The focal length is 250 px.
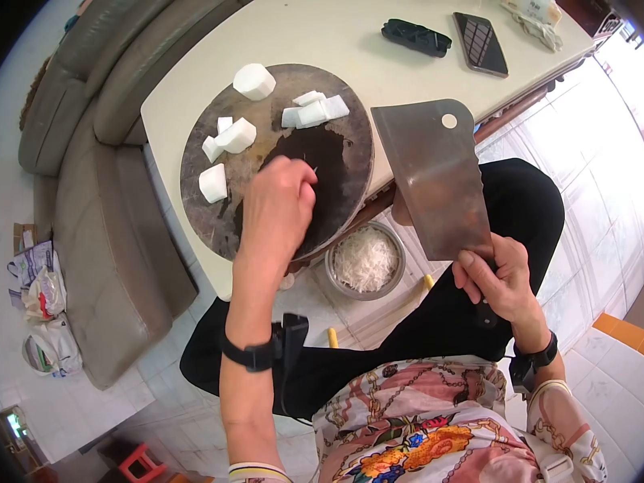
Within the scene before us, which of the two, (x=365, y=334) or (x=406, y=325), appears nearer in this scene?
(x=406, y=325)

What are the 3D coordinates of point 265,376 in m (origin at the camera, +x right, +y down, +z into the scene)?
(-0.067, 0.156, 0.252)

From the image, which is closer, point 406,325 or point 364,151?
point 364,151

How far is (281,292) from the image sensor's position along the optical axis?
0.866 m

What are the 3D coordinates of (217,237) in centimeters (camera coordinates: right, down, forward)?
(-15.3, -0.8, 34.2)

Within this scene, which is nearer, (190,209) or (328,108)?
(328,108)

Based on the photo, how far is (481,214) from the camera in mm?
185

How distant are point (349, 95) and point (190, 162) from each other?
0.271m

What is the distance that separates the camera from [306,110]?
290mm

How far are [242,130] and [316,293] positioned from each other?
2.076 feet

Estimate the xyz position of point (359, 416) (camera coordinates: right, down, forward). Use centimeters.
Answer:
(5.1, 24.3, 27.8)

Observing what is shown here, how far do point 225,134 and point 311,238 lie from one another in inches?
7.48

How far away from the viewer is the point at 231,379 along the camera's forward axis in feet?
0.773

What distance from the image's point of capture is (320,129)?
11.76 inches

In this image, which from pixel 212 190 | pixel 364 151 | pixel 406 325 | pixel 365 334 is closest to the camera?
pixel 364 151

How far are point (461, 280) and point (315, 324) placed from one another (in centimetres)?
68.1

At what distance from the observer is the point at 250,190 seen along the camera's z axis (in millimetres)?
232

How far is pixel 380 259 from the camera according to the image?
28.40 inches

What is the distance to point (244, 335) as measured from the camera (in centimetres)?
22.9

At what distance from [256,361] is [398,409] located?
0.196 meters

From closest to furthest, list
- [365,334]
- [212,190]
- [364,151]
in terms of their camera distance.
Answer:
[364,151]
[212,190]
[365,334]

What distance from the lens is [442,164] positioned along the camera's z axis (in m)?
0.182

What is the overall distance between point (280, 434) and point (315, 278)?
86.8 cm
